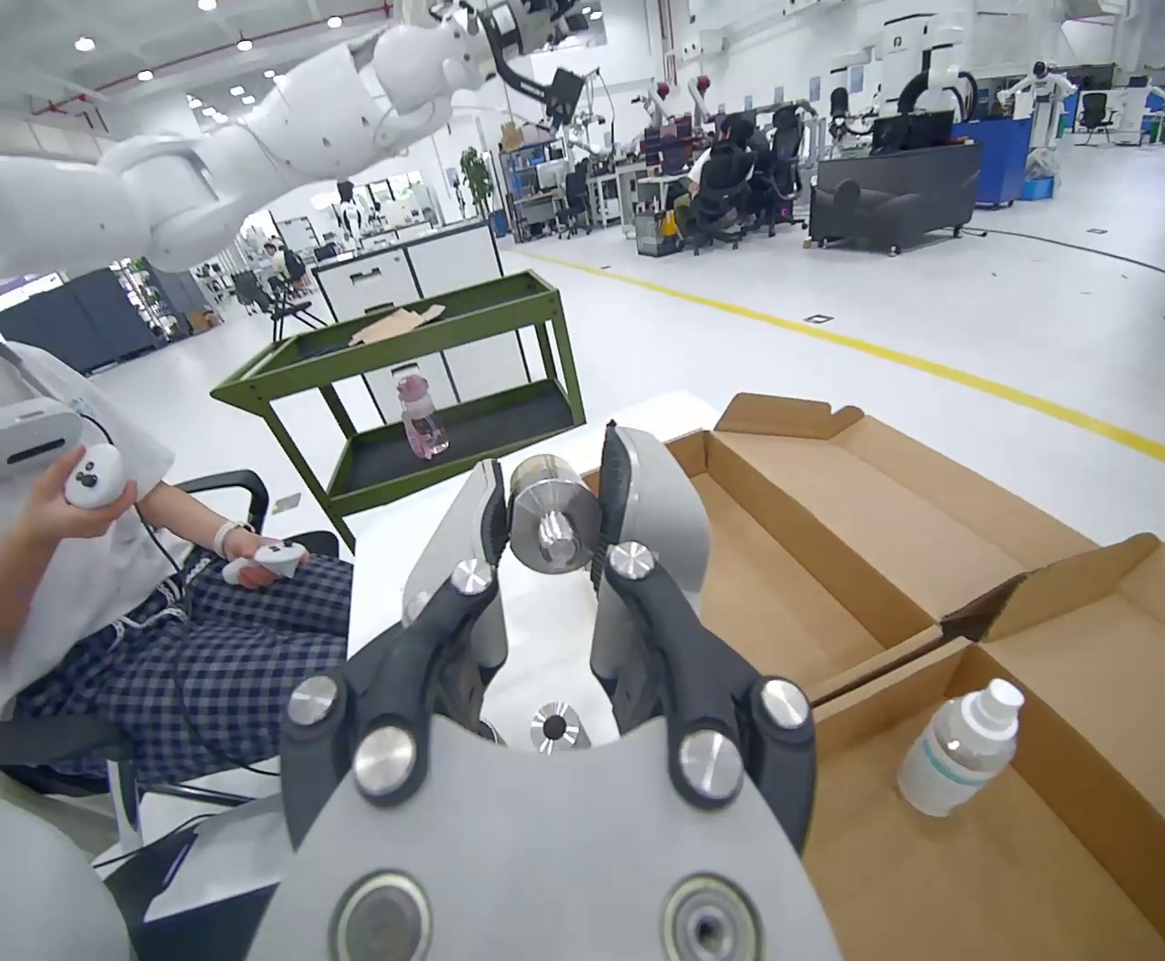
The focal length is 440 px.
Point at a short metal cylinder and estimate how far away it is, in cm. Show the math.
Location: (552, 505)
Opposite edges: (510, 514), (599, 514)
Span in pixels = 599 - 510 = 89 px
Real span ≈ 2.4 cm
Distance = focal length * real span / span in pixels = 440 * 2.4 / 89 = 11.9 cm
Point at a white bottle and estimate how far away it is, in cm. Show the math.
Location: (965, 745)
Opposite edges: (934, 716), (993, 776)
Span in pixels = sqrt((993 - 934)^2 + (776 - 716)^2) = 84 px
Real span ≈ 4.0 cm
Distance = focal length * real span / span in pixels = 440 * 4.0 / 84 = 21.0 cm
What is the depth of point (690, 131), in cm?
435.5
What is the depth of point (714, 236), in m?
4.008
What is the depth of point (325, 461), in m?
2.231
